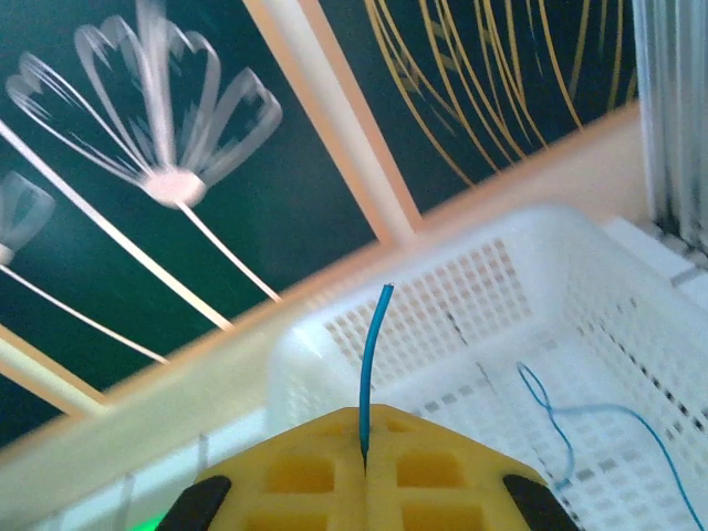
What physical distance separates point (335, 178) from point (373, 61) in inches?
3.58

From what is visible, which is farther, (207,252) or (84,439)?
(84,439)

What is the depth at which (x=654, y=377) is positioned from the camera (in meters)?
0.279

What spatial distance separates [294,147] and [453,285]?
0.558ft

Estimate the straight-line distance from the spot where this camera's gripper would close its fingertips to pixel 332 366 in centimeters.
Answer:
28.6

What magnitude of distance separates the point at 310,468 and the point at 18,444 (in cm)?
51.0

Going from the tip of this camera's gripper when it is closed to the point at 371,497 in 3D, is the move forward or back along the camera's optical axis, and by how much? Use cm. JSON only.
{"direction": "back", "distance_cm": 3.4}

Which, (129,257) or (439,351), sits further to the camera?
(439,351)

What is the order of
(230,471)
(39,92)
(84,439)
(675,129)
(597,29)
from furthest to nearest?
(84,439)
(675,129)
(597,29)
(39,92)
(230,471)

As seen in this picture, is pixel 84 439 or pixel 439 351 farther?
pixel 84 439

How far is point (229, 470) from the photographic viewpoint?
0.217 feet

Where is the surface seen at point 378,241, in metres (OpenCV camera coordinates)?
(0.023, -0.025, 0.393)

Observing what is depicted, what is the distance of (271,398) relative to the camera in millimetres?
329

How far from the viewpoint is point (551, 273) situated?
13.83 inches

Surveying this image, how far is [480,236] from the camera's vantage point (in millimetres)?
350

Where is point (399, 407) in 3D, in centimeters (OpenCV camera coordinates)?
(4.1, 12.1, 38.5)

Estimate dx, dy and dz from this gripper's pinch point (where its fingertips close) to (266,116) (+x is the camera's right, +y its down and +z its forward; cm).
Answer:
(-6.6, -14.6, 22.3)

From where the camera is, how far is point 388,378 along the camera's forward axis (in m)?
0.398

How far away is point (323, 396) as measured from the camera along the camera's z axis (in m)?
0.360

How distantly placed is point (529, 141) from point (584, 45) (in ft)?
0.257

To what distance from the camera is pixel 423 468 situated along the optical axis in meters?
0.071

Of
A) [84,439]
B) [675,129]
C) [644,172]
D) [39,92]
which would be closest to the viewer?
[39,92]

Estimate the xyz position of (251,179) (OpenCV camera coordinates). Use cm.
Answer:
(-7.9, -7.0, 33.9)

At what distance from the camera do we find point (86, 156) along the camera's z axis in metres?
0.305

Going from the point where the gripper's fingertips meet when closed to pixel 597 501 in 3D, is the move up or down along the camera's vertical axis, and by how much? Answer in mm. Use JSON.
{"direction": "down", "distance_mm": 110}

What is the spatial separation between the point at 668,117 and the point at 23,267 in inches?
21.14
